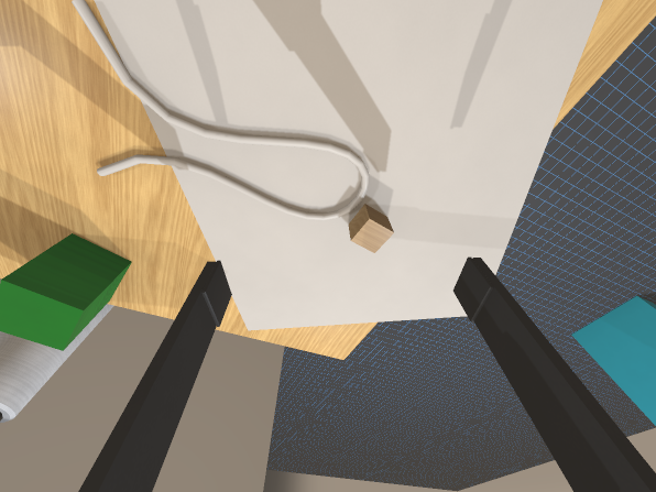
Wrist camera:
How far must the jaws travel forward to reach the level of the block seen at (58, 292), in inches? 0.9 inches
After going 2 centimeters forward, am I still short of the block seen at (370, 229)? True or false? True
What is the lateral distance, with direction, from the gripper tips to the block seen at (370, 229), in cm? Right: 1.9 centimeters
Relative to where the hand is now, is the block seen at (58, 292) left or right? Left
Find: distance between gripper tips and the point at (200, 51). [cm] 12.6 centimeters
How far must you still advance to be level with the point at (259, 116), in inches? 2.4 inches
